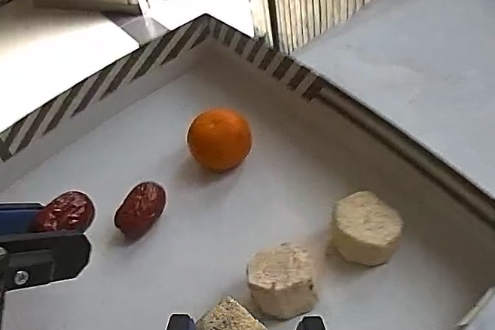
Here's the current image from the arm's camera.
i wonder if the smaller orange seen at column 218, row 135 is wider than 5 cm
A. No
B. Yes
A. No
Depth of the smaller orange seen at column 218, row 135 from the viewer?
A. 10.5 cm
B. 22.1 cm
B. 22.1 cm
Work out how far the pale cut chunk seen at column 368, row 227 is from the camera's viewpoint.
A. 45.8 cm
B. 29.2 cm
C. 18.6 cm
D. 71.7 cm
C. 18.6 cm
